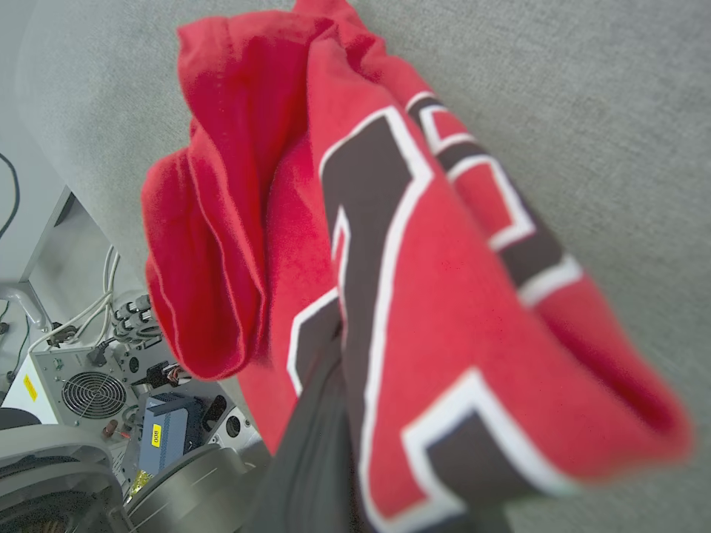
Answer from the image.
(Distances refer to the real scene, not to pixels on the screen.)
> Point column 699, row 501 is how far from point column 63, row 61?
Close to 53.8 cm.
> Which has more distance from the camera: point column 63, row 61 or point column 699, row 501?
Point column 63, row 61 is the more distant one.
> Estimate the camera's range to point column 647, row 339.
Somewhere near 12.6 cm.
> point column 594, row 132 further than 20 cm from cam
No.
